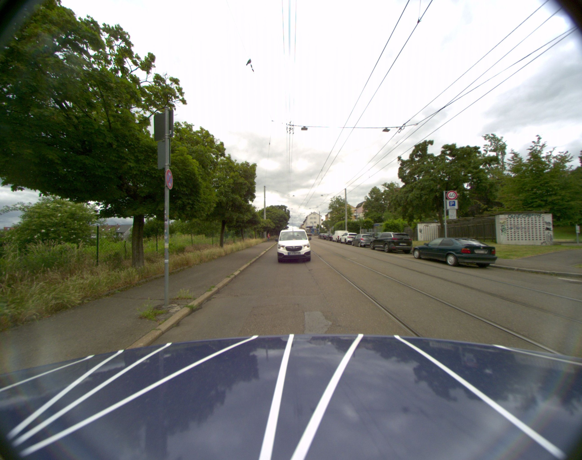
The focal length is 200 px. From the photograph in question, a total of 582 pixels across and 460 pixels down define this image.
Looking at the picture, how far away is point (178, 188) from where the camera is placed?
5.92 metres

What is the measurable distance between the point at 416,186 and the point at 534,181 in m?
17.1

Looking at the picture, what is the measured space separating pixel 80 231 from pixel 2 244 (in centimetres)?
970

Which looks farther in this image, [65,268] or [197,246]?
[197,246]

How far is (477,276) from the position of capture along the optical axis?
8886mm

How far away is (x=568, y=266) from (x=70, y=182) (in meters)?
18.4

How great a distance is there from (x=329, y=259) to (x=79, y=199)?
471 inches

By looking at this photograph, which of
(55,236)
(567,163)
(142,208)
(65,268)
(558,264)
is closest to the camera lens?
(65,268)

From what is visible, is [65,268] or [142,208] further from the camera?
[142,208]

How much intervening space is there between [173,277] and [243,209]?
7.43 metres

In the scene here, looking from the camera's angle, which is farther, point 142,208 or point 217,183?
point 217,183

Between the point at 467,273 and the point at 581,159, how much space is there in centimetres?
7263

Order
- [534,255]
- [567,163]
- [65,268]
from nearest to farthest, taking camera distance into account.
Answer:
[65,268], [534,255], [567,163]

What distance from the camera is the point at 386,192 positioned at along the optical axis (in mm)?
73283

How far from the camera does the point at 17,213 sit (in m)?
13.0

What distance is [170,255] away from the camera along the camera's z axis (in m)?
9.33

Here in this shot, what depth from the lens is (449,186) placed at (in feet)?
51.9

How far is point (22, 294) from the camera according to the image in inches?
163

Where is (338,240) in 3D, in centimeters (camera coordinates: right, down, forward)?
(743, 137, 3299)

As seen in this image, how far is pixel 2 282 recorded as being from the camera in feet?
14.7

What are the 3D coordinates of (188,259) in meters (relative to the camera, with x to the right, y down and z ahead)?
(-4.63, 1.22, 9.17)

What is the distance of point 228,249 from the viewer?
15.1 meters

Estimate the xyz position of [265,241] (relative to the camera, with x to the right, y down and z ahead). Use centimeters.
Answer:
(-460, 155, 3488)
